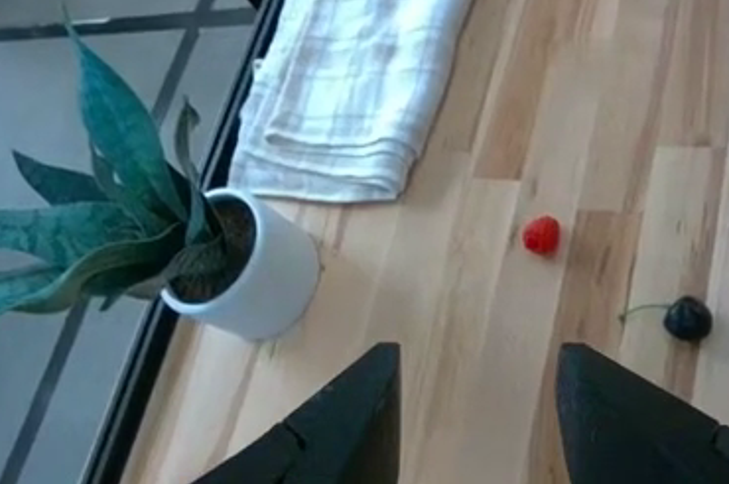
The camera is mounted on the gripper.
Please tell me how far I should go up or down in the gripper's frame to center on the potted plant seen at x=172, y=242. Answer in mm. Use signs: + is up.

-64

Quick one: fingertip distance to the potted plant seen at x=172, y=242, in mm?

328

